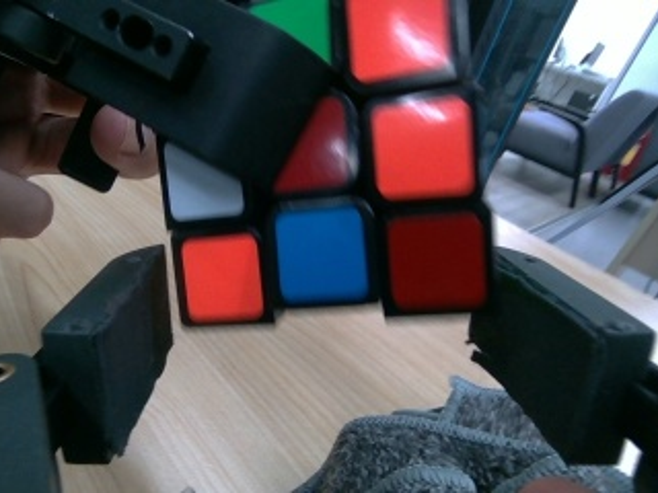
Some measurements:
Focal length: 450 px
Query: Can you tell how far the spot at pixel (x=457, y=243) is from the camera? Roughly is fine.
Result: 0.09 metres
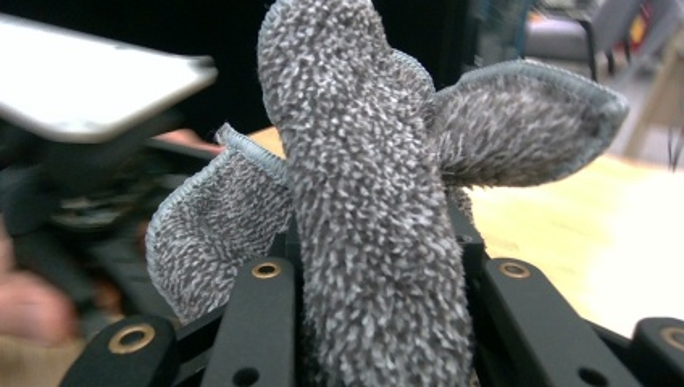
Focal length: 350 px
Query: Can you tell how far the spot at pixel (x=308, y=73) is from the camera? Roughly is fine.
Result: 0.08 metres
